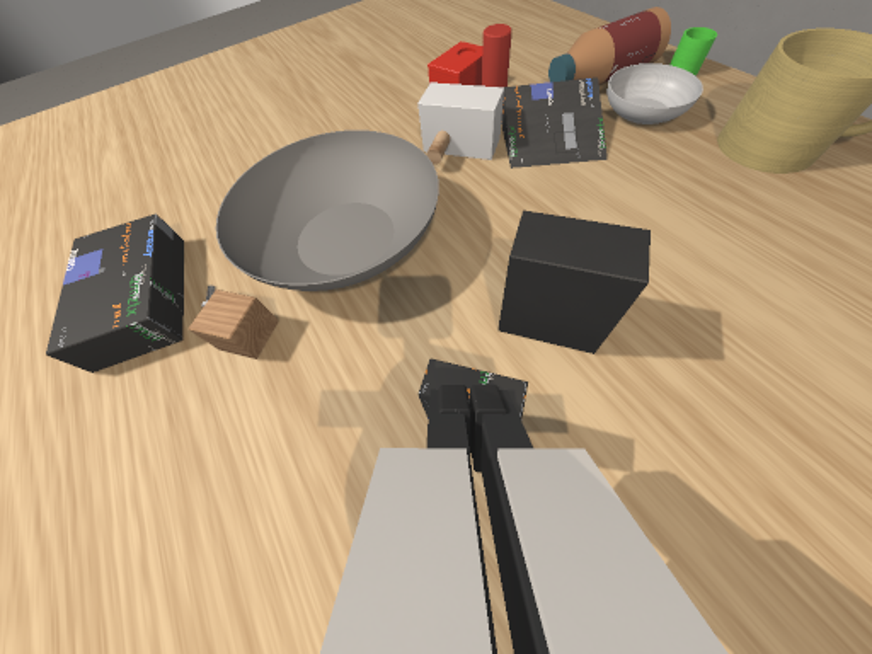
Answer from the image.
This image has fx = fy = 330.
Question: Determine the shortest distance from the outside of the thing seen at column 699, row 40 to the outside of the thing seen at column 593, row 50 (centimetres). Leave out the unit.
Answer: 1.3

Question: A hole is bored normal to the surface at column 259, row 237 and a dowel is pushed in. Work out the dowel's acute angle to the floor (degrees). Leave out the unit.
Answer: 49

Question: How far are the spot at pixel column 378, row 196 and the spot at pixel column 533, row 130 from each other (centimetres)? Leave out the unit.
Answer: 17.9

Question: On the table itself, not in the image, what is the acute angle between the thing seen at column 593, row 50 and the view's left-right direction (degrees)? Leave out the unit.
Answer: 28

